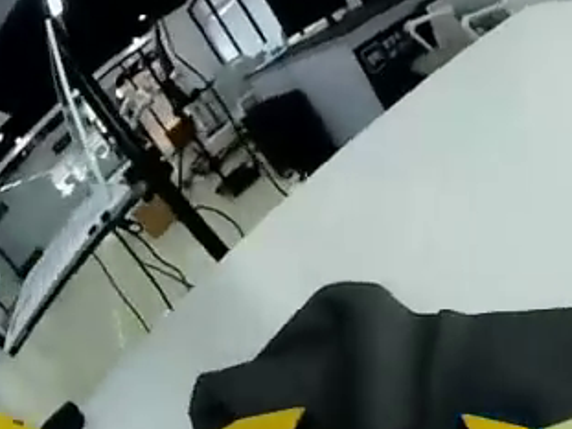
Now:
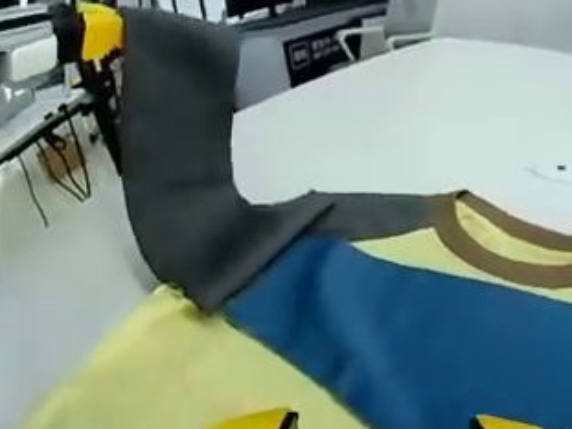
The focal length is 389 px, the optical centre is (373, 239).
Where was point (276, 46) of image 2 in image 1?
[347, 55]
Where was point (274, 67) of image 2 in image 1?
[353, 78]
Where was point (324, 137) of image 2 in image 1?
[452, 193]
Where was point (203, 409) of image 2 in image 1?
out of view
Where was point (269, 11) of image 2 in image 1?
[327, 21]
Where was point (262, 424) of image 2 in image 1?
on the gripper
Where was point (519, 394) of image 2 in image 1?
out of view
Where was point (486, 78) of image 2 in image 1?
out of view
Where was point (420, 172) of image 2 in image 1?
out of view
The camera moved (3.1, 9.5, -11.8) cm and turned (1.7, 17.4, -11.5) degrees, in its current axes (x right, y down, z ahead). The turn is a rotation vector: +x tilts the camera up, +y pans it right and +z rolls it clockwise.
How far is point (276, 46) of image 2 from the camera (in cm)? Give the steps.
Same point in image 1: (347, 55)
Lens distortion: too large to triangulate
Depth ≈ 182.8 cm
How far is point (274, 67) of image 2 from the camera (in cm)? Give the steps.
Same point in image 1: (353, 78)
Lens distortion: too large to triangulate
Depth ≈ 191.7 cm
